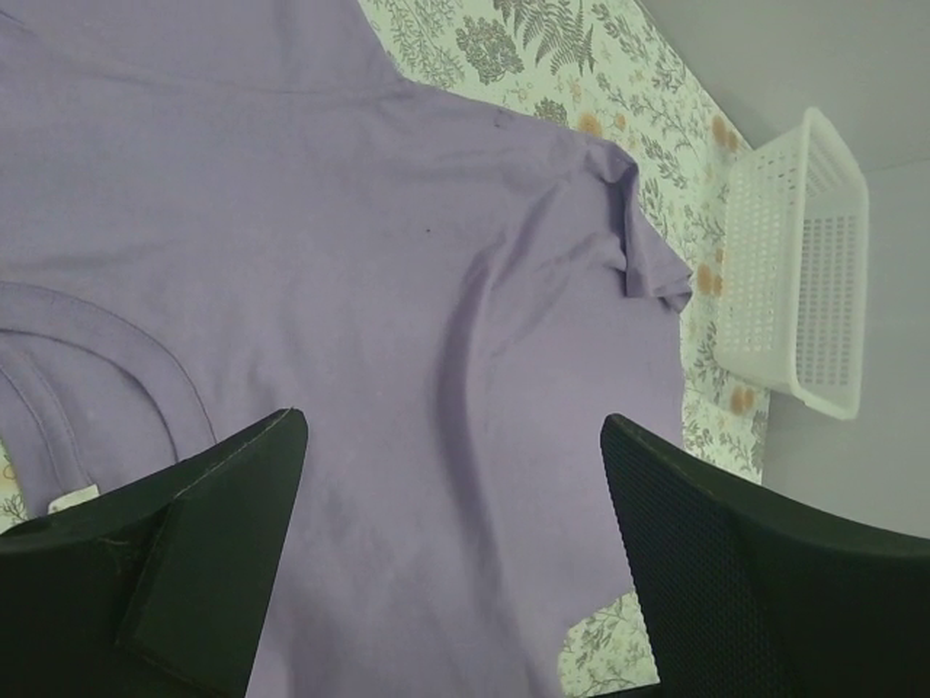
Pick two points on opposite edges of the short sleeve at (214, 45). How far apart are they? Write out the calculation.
Physical size ≈ 19.4 cm
Edge pixels: (50, 45), (379, 45)
Apparent size = 379 − 50 = 329 px
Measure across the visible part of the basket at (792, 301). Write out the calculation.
Physical size ≈ 32.4 cm
Edge pixels: (786, 392), (806, 112)
Apparent size = √((806 − 786)² + (392 − 112)²) = 281 px
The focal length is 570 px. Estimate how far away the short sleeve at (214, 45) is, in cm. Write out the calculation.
Distance = focal length × physical size ÷ apparent size = 570 × 19.4 ÷ 329 = 33.6 cm
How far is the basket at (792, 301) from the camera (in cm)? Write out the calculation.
Distance = focal length × physical size ÷ apparent size = 570 × 32.4 ÷ 281 = 65.7 cm
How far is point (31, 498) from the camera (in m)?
0.259
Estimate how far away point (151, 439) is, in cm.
29.2
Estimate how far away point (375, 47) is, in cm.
38.4
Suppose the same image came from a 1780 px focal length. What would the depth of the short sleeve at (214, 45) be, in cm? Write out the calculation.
Distance = focal length × physical size ÷ apparent size = 1780 × 19.4 ÷ 329 = 105.0 cm
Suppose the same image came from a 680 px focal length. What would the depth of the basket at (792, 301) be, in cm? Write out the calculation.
Distance = focal length × physical size ÷ apparent size = 680 × 32.4 ÷ 281 = 78.4 cm
